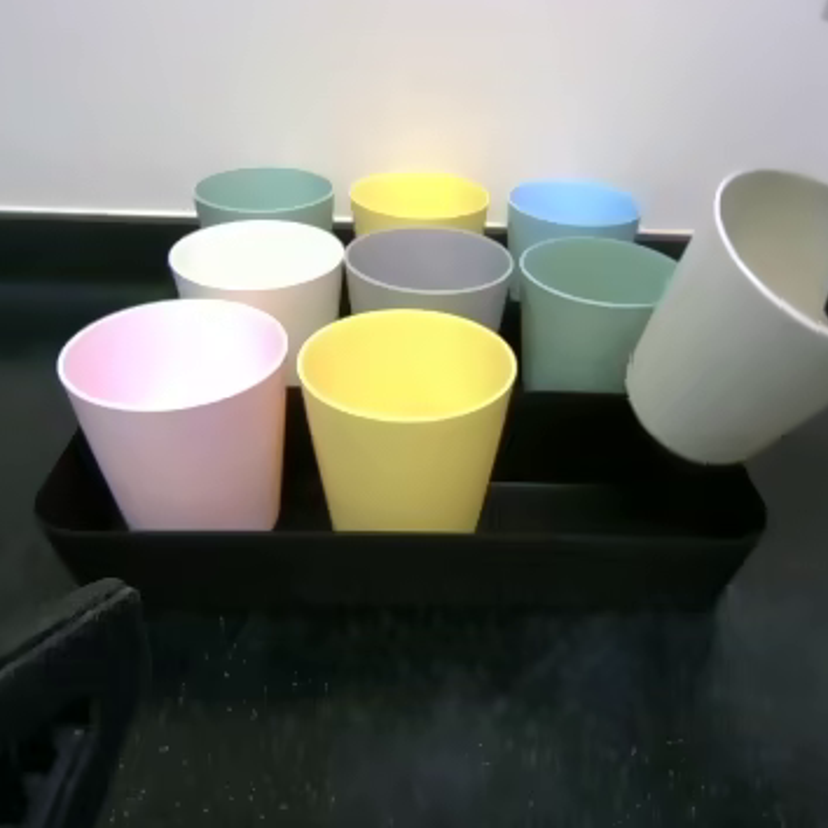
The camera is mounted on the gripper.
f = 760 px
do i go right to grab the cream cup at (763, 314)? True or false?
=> true
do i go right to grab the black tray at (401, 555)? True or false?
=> false
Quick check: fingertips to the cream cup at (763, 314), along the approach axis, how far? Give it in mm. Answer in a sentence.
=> Only counting the approach direction, the cream cup at (763, 314) is forward of the fingertip plane by 136 mm.
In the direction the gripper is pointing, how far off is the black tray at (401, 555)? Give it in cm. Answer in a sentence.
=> Depth-wise, along the approach, the black tray at (401, 555) lies in front of the fingers by 14.1 cm.
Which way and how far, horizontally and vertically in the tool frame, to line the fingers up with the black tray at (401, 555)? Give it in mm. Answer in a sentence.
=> The alignment correction needed for the black tray at (401, 555) in the gripper's frame is 32 mm to the left and 89 mm down.
